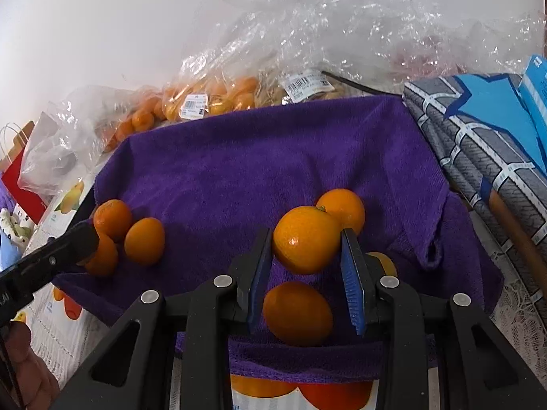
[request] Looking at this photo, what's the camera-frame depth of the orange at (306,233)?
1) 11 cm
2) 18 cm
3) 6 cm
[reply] 1)
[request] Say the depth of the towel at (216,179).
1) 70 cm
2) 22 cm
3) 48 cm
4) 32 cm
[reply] 2)
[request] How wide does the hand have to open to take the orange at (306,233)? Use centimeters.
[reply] 3 cm
